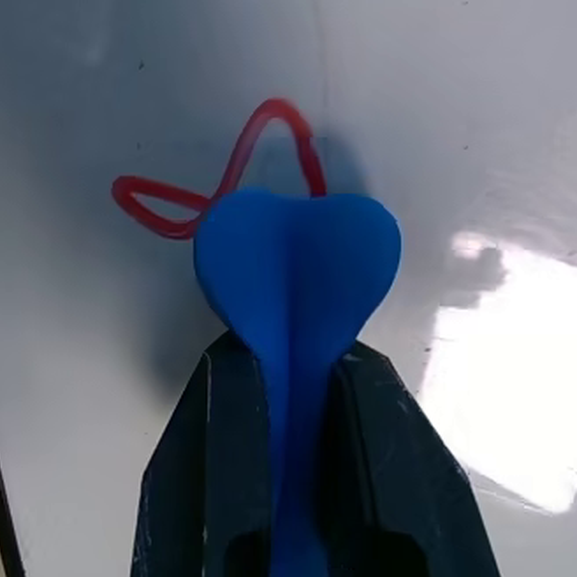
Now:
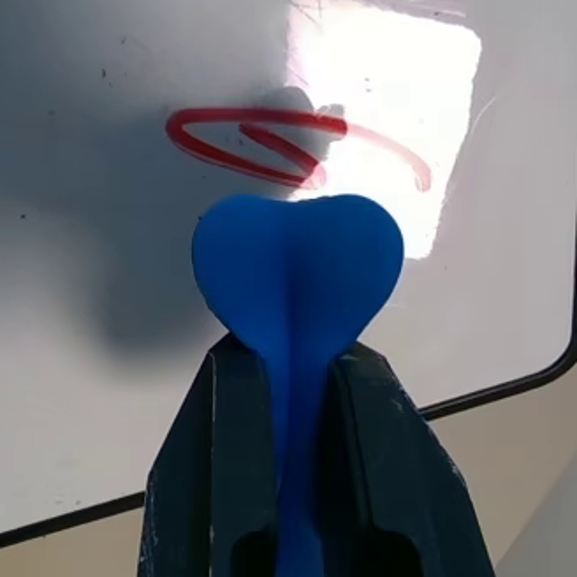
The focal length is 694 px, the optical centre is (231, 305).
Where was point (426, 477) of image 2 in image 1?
on the gripper
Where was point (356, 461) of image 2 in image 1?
on the gripper
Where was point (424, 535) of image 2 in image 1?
on the gripper
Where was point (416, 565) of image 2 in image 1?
on the gripper
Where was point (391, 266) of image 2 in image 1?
on the gripper
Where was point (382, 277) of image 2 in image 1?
on the gripper
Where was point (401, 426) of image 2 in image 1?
on the gripper
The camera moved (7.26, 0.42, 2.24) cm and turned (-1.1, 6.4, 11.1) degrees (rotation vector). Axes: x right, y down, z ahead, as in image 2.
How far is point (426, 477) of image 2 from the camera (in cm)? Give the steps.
In image 1: it moves with the camera, so can't triangulate
Depth by eye ≈ 8.5 cm
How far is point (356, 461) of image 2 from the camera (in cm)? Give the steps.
In image 1: it moves with the camera, so can't triangulate
Depth by eye ≈ 8.7 cm
